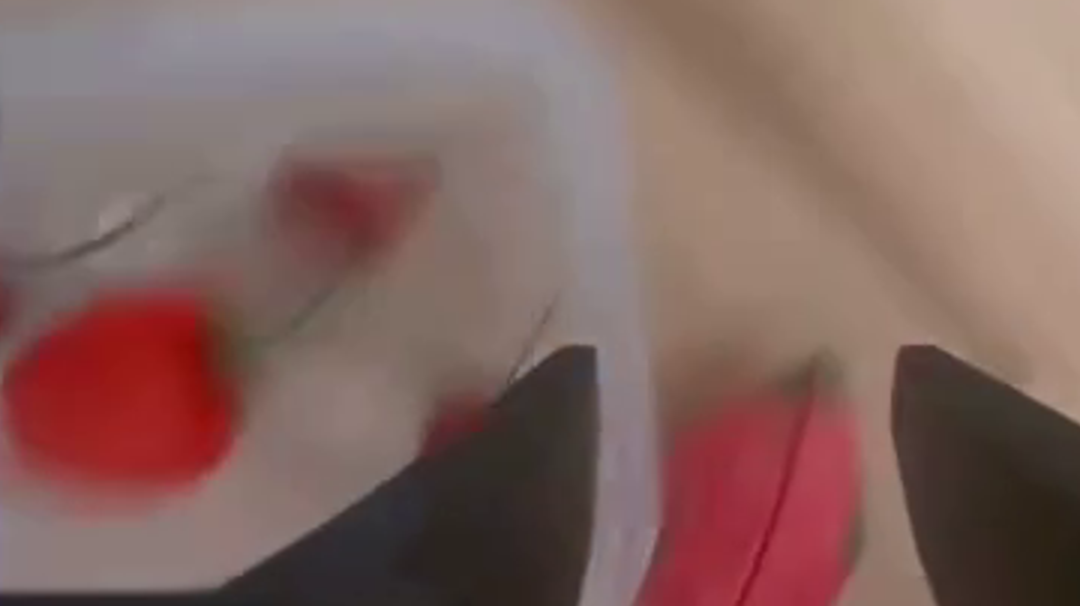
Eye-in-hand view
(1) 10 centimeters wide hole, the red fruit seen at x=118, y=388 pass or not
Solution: yes
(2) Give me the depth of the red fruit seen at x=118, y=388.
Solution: I'd estimate 17.5 centimeters.
